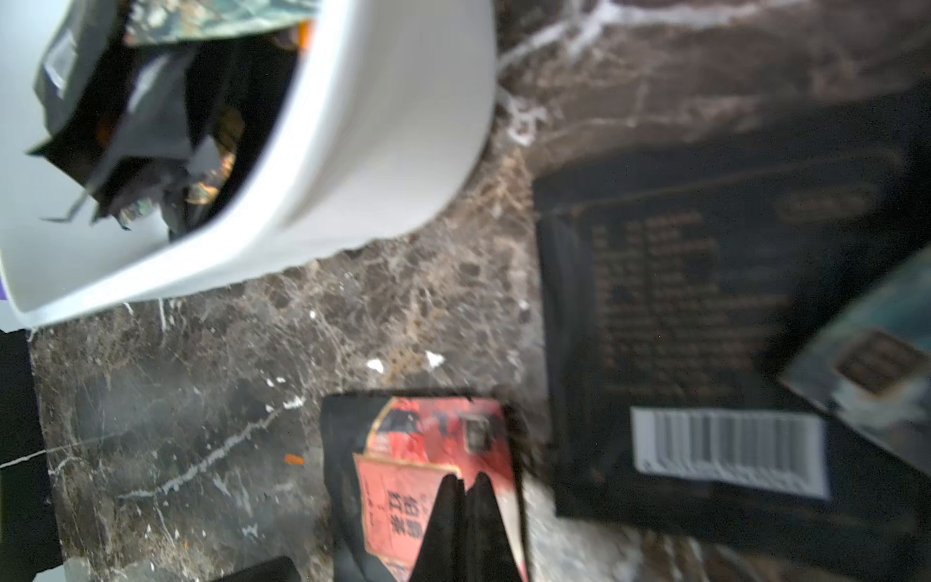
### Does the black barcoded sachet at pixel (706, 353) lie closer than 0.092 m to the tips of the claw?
yes

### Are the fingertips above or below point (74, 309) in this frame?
below

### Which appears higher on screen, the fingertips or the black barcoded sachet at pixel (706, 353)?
the black barcoded sachet at pixel (706, 353)

